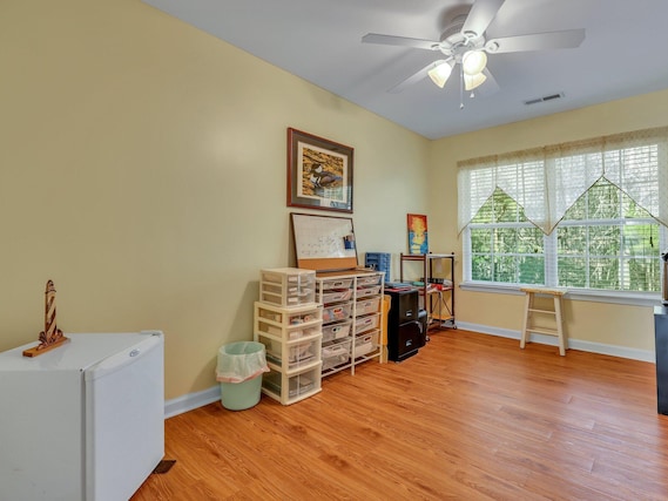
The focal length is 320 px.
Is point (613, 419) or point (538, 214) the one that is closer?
point (613, 419)

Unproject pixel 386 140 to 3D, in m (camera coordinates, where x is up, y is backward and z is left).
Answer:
(1.31, -3.75, -0.64)

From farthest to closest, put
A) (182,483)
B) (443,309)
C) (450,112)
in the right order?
(443,309), (450,112), (182,483)

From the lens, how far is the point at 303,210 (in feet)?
9.51

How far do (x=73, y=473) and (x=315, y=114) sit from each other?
2.83 m

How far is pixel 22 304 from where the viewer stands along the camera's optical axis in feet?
5.42

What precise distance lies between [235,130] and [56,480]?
2.14 m

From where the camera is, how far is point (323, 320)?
258cm

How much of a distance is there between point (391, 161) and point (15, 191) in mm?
3262

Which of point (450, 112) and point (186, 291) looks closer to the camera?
point (186, 291)

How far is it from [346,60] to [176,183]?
161 cm

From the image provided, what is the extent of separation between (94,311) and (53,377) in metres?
0.70

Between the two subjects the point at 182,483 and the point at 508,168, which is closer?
the point at 182,483

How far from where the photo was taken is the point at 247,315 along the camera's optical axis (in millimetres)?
2509

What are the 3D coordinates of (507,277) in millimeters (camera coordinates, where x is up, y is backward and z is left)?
(-340, -3905, -2194)

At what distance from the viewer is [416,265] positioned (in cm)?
426

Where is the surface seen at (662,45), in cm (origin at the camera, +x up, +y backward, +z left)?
(148, -218, -237)

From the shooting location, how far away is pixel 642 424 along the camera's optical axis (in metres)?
1.90

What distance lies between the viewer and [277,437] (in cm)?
187

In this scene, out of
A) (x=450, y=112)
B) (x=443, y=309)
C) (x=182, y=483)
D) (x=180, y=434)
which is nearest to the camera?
(x=182, y=483)

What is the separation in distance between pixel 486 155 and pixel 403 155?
3.48 feet

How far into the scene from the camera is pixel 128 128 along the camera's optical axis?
6.41 feet

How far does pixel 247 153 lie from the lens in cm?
249
